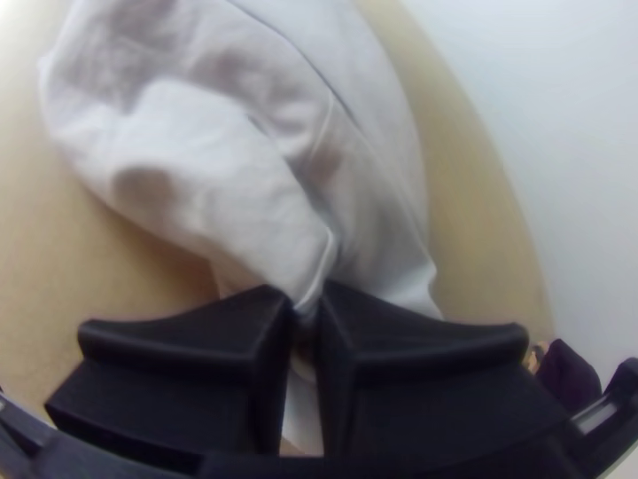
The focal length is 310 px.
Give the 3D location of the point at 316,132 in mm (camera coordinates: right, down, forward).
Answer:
(-1, -39, 108)

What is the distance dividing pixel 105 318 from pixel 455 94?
1.585ft

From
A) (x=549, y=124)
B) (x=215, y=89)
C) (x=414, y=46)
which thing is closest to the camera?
(x=215, y=89)

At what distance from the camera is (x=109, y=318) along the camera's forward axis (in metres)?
0.108

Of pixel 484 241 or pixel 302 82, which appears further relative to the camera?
pixel 484 241

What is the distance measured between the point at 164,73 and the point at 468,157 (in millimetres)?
340

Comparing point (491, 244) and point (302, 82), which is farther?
point (491, 244)

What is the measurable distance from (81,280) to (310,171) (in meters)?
0.112

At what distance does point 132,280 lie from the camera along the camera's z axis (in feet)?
0.388

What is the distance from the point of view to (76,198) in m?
0.110

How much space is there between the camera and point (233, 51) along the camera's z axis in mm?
106

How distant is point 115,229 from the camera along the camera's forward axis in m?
0.119

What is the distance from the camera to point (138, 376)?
38mm

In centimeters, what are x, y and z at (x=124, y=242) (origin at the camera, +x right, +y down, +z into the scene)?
(-8.9, 0.4, 12.0)

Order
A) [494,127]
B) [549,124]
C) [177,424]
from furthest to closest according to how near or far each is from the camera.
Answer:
[494,127] > [549,124] > [177,424]

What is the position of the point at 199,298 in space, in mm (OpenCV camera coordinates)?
(-55, 29, 133)

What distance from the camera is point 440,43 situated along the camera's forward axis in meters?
0.593

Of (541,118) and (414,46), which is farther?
(541,118)

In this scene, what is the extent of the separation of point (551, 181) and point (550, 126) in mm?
111

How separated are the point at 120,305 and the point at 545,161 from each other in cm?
68.6

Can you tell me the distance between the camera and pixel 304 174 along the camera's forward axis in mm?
108

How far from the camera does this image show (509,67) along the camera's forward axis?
19.07 inches

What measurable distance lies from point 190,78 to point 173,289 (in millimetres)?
95
